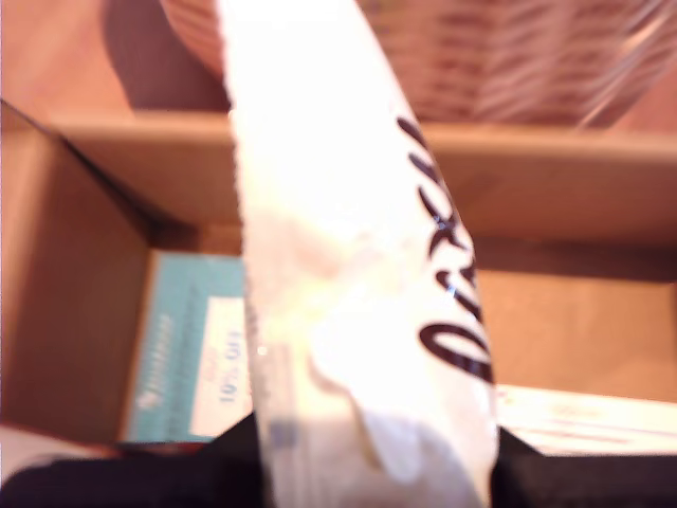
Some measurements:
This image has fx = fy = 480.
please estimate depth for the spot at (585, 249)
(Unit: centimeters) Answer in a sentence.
Along the camera's viewing axis, the spot at (585, 249) is 17.6 cm out.

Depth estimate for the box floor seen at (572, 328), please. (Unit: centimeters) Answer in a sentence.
The box floor seen at (572, 328) lies at roughly 16.9 cm from the camera.

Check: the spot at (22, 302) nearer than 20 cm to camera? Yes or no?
yes

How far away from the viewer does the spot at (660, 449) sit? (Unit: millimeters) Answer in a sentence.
The spot at (660, 449) has a depth from the camera of 156 mm.

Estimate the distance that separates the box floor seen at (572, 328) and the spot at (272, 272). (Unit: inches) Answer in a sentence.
The direct distance between the box floor seen at (572, 328) and the spot at (272, 272) works out to 5.5 in.

